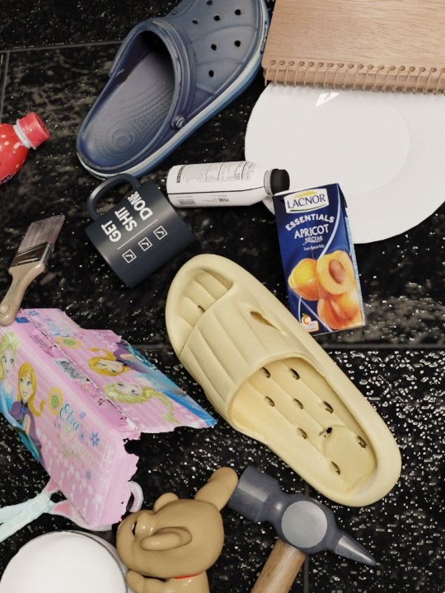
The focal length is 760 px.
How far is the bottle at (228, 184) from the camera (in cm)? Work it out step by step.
Edges: (166, 186), (289, 181)
Real span parallel to the image plane ≈ 11.6 cm
Span in the image = √((289 − 166)² + (186 − 181)²) = 123 px
Distance from the camera = focal length × real span / span in the image = 760 × 11.6 / 123 = 71.7 cm
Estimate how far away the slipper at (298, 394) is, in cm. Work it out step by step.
Edges: (175, 274), (380, 499)
Real span parallel to the image plane ≈ 25.5 cm
Span in the image = √((380 − 175)² + (499 − 274)²) = 304 px
Distance from the camera = focal length × real span / span in the image = 760 × 25.5 / 304 = 63.8 cm
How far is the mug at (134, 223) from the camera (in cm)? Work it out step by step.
Edges: (100, 183), (163, 264)
Real span parallel to the image plane ≈ 9.7 cm
Span in the image = √((163 − 100)² + (264 − 183)²) = 103 px
Distance from the camera = focal length × real span / span in the image = 760 × 9.7 / 103 = 71.6 cm
